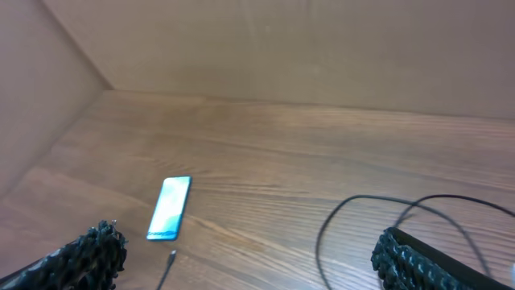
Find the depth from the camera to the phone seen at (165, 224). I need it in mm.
591 mm
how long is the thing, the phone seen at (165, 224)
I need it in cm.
15.4 cm
